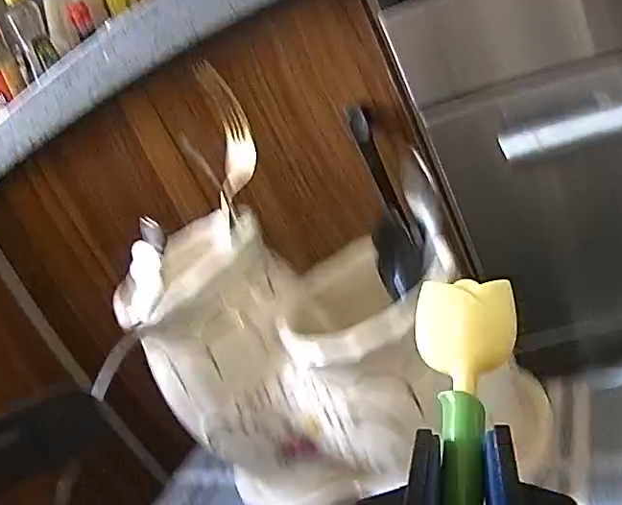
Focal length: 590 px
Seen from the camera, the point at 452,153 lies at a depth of 409 millimeters.
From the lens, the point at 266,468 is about 282 millimeters away.
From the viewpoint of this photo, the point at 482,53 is 368 millimeters away.
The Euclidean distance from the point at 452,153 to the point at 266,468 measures 251 millimeters.
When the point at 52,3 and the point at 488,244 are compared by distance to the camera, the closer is the point at 488,244.
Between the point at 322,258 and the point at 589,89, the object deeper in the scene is the point at 322,258.
